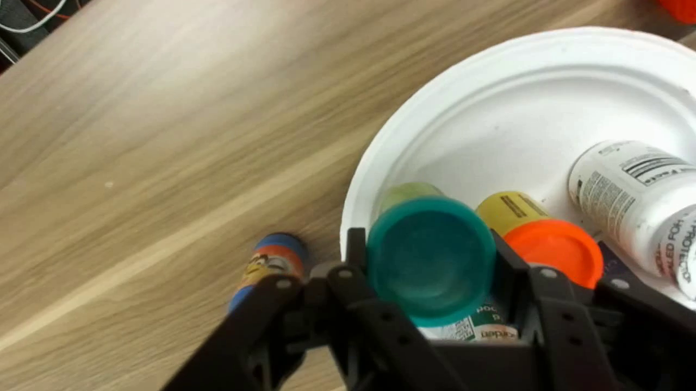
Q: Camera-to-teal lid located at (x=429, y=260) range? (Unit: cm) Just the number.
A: 15.8
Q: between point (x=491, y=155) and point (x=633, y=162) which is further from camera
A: point (x=491, y=155)
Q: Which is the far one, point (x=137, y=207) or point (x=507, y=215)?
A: point (x=137, y=207)
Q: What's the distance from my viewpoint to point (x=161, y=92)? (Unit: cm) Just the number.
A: 21.0
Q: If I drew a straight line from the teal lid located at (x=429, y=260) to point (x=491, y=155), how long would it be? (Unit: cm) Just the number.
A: 8.8
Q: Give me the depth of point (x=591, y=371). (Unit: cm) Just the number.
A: 7.7
